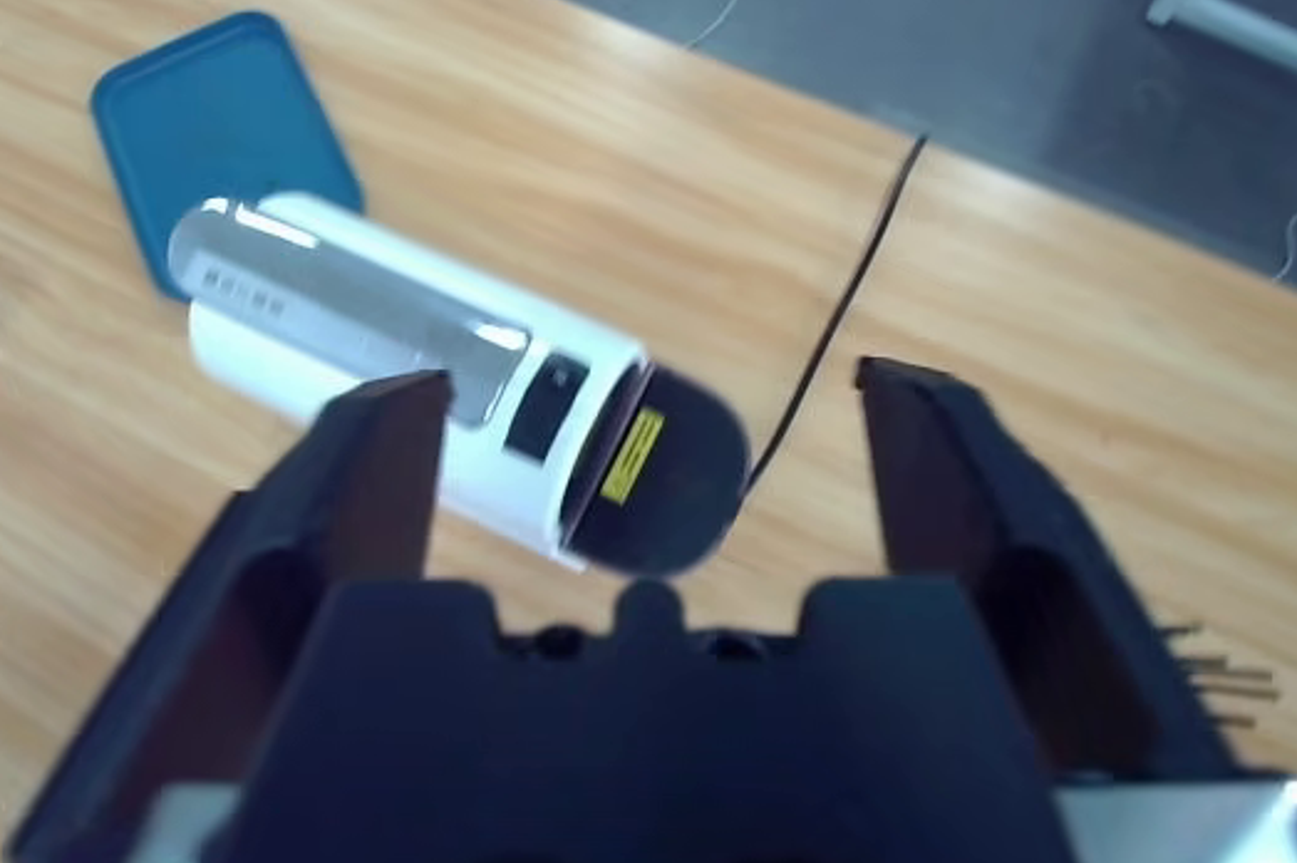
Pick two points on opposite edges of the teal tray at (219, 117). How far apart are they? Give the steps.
True size: about 17.2 cm
Edge pixels: (121, 197), (319, 98)
Apparent size = sqrt((319 - 121)^2 + (197 - 98)^2) = 221 px
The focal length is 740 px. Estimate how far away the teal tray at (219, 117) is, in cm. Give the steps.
Depth = focal length * true size / apparent size = 740 * 17.2 / 221 = 57.6 cm
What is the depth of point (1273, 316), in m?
0.553
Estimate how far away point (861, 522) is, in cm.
51.6
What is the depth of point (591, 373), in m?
0.316
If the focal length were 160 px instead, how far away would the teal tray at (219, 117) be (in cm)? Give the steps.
Depth = focal length * true size / apparent size = 160 * 17.2 / 221 = 12.5 cm
